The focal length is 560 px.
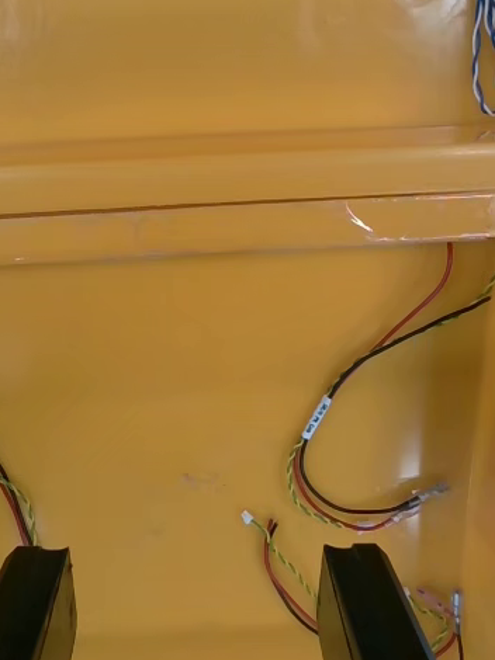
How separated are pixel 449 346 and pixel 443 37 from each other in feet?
0.45

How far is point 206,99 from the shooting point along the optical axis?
221mm

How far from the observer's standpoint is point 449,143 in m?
0.18

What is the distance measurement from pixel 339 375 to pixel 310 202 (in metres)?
0.12

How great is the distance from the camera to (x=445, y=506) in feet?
1.00

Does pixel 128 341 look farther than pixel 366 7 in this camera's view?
Yes

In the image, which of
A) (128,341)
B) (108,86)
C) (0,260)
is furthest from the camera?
(128,341)

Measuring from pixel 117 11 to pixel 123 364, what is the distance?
0.495 feet

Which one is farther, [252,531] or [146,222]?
[252,531]

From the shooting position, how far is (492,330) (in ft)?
0.89

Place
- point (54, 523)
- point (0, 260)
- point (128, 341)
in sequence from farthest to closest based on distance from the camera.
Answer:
1. point (54, 523)
2. point (128, 341)
3. point (0, 260)

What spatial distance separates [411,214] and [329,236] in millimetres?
27

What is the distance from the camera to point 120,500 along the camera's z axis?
0.28 meters

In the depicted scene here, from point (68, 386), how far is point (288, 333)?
107 mm

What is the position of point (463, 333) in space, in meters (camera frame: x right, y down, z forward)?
(0.101, 0.001, 0.270)

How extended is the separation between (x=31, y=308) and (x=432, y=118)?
193mm

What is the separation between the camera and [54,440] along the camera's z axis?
268 millimetres

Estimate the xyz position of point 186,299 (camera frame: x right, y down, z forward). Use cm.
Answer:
(-2.8, -1.4, 25.1)

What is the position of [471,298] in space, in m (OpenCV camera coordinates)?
(0.103, -0.015, 0.264)

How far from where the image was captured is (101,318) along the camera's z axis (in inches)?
9.82

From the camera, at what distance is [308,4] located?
21.3 cm

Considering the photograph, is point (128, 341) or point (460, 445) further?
point (460, 445)

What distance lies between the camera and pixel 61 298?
0.24 meters
